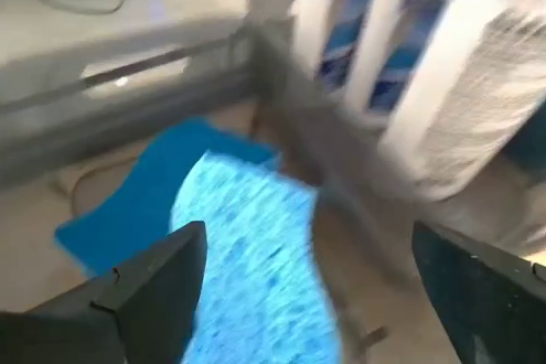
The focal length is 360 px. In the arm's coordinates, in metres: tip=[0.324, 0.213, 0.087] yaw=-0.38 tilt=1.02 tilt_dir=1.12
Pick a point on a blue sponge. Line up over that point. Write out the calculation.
Blue sponge: pixel (248, 255)
Going straight down, the gripper lands at: (284, 292)
Error right in the picture ≈ -0.016 m
Error up in the picture ≈ 0.016 m
Picture right, in the arm's axes = (cos(yaw), sin(yaw)) = (cos(-0.38), sin(-0.38)) = (0.929, -0.371)
Picture up, in the arm's axes = (-sin(yaw), cos(yaw)) = (0.371, 0.929)
Move = error right × picture right + error up × picture up = -0.016 × (0.929, -0.371) + 0.016 × (0.371, 0.929) = (-0.009, 0.021) m
Target = tip + move = (0.324, 0.213) + (-0.009, 0.021) = (0.315, 0.234) m
Length of the move = √((-0.009)² + 0.021²) = 0.023 m
Lined up to begin with (within 0.02 m)? 0.023 ≥ 0.02, so no
